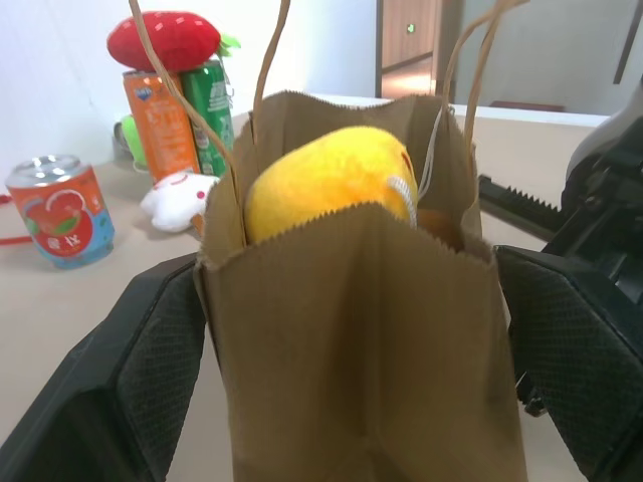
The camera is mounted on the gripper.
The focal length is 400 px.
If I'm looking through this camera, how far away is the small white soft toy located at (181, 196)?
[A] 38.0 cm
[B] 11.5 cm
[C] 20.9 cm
[A]
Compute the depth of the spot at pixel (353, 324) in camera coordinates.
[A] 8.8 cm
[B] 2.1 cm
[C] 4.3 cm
[A]
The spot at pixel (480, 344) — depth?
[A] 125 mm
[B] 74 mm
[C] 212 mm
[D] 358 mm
[B]
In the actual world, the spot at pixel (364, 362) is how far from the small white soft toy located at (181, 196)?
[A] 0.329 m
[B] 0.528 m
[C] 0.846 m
[A]
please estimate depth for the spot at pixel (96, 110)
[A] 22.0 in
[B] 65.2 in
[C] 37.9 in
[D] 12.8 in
[A]
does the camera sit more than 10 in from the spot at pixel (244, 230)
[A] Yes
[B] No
[B]
